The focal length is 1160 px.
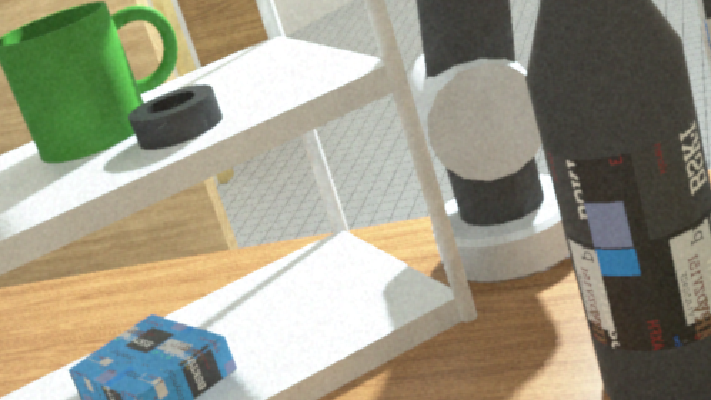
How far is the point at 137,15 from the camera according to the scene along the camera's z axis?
0.742 metres

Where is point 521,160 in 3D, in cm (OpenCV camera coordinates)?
(10.9, -2.6, 77.2)

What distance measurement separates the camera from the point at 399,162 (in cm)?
295.1

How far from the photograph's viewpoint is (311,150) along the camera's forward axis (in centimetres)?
88.8

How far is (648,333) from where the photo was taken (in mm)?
597

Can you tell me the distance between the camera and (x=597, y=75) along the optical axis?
1.791 ft

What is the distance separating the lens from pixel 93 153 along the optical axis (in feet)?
2.351

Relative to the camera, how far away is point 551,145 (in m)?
0.579

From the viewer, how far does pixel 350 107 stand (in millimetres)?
697

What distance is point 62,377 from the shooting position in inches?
32.41
